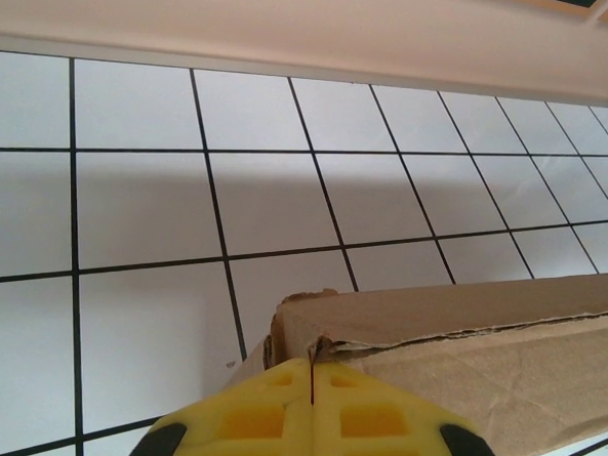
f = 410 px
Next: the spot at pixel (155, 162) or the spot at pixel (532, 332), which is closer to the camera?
The spot at pixel (532, 332)
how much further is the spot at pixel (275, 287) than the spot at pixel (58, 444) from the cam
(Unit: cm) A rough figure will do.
9 cm
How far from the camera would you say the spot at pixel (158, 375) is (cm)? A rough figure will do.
25 cm
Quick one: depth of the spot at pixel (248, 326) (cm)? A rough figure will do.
28 cm
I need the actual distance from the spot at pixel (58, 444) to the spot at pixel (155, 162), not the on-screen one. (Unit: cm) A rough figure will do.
20 cm
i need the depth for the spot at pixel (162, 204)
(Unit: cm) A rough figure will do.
31 cm
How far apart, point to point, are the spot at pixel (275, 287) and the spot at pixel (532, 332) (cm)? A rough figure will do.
19 cm
